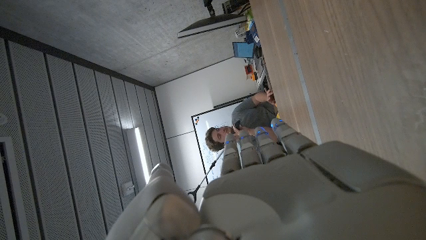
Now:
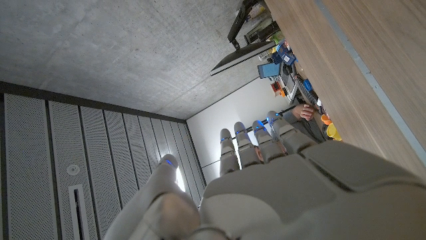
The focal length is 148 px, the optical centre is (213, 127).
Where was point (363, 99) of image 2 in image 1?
[292, 80]
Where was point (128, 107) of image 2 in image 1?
[81, 57]
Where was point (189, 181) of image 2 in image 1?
[151, 151]
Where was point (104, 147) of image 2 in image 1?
[44, 98]
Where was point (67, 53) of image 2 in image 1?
out of view
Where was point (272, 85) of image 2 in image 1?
[245, 67]
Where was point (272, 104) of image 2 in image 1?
[243, 86]
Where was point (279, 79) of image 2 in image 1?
[253, 62]
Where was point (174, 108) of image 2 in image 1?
[140, 70]
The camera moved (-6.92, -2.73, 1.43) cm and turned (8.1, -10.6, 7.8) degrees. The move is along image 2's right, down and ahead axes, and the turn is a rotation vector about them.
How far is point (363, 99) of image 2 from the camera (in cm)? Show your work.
In image 1: (292, 80)
Lens distortion: small, but non-square pixels can throw off triangulation
Depth by eye: about 28.8 cm
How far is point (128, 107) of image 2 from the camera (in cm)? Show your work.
In image 1: (81, 57)
Lens distortion: small, but non-square pixels can throw off triangulation
Depth by eye: about 168.9 cm
